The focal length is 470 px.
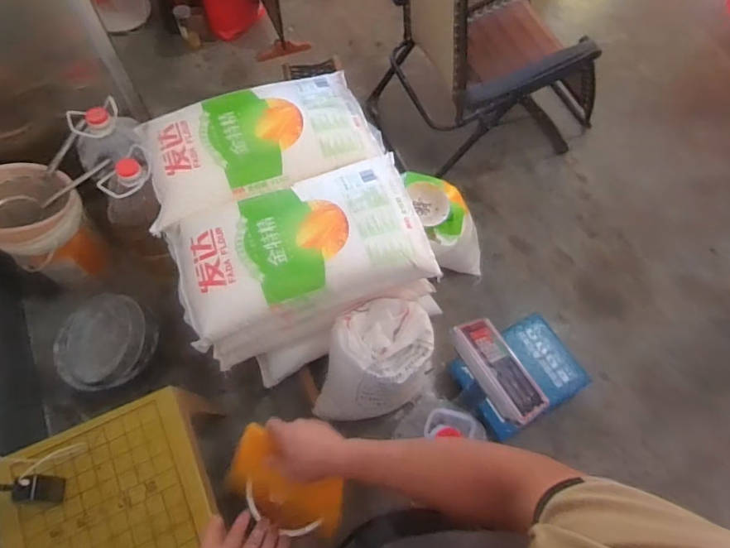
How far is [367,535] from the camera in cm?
57.9

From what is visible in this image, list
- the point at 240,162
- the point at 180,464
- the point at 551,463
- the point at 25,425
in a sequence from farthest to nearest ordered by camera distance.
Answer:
the point at 25,425 → the point at 240,162 → the point at 180,464 → the point at 551,463

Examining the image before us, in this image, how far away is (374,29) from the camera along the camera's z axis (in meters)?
2.64

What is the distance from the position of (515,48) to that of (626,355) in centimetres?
127.3

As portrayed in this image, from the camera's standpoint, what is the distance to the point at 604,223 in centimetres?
205.7

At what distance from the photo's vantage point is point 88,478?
1.18m

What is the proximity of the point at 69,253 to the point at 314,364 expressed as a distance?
3.279 feet

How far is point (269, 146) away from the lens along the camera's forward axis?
152.5cm

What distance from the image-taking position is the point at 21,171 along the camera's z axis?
5.446 feet

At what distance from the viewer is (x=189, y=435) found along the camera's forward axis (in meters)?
1.22

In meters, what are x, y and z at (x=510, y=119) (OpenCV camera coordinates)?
(0.560, -0.595, 1.831)

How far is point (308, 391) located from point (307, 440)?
107.3 cm

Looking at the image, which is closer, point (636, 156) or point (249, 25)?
point (636, 156)

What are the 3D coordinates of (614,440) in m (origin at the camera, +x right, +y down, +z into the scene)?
(0.879, 0.587, 1.673)

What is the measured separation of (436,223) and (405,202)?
215mm

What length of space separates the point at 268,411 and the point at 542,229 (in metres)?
1.33

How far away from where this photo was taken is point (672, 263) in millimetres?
1898

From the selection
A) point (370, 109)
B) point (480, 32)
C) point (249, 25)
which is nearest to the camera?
point (480, 32)

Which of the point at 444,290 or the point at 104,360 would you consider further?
the point at 444,290

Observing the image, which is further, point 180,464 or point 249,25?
point 249,25

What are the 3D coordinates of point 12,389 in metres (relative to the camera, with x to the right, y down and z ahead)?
(-1.263, 0.414, 1.703)

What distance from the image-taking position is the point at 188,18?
8.200 feet

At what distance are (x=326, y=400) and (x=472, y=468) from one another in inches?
44.20
